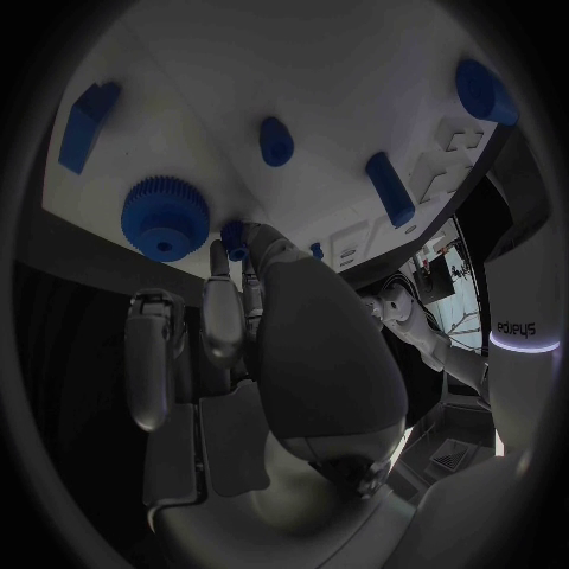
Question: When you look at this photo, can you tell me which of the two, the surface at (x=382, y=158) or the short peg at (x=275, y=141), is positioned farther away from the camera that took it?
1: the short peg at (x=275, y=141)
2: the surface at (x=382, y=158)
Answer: 2: the surface at (x=382, y=158)

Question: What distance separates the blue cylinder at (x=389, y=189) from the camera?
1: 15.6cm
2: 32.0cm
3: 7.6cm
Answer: 3: 7.6cm

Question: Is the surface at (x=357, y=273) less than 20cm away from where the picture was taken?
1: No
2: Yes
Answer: 1: No

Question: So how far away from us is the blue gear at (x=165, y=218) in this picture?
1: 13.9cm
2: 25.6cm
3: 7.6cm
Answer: 3: 7.6cm

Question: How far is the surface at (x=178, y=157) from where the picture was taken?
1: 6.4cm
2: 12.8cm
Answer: 1: 6.4cm

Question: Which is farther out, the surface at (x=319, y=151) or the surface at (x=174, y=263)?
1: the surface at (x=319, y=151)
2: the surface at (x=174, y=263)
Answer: 2: the surface at (x=174, y=263)

